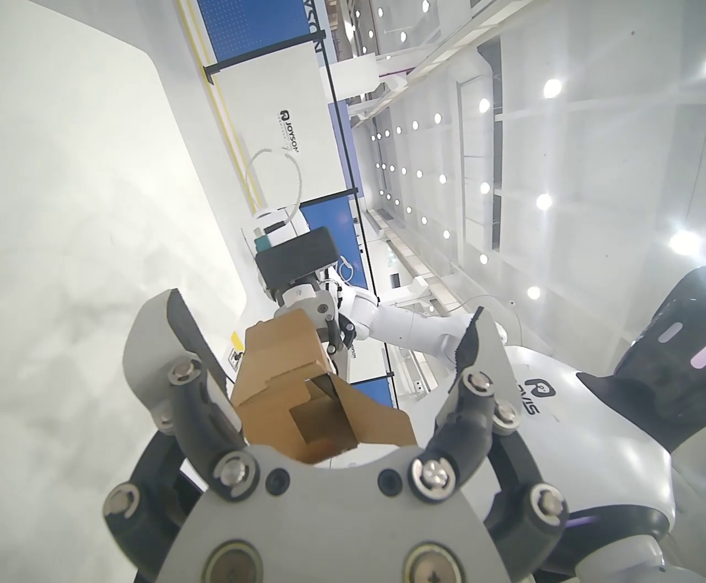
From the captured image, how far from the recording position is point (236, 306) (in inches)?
27.57

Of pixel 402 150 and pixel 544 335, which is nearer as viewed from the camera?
pixel 544 335

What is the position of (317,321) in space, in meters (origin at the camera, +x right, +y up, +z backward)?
(-0.021, -0.026, -0.284)

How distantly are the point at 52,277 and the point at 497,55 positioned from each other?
5.984 m

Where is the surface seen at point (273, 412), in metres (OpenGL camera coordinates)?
(-0.048, -0.086, -0.196)

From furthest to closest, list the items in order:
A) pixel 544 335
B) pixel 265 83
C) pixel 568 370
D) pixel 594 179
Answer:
pixel 544 335 > pixel 594 179 > pixel 265 83 > pixel 568 370

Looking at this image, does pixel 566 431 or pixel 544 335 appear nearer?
pixel 566 431

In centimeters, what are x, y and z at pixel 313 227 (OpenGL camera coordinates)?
(-28.4, 81.7, -314.7)

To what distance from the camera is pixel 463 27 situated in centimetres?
366.3

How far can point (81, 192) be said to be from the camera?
0.305 metres

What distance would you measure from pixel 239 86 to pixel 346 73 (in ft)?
11.213

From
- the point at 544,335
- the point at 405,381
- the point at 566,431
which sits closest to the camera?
the point at 566,431

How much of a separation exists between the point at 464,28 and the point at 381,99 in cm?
278.2

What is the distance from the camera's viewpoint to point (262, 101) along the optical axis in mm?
2519

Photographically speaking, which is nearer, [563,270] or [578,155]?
[578,155]

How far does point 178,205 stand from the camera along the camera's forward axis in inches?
20.21

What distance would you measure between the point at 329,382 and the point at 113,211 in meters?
0.385

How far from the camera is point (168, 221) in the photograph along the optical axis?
472 millimetres

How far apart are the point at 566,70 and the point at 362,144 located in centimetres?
508.2

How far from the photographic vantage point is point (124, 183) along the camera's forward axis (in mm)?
380

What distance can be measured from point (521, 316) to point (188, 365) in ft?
19.254

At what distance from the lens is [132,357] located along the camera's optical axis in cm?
8.2

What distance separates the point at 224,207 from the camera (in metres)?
2.310
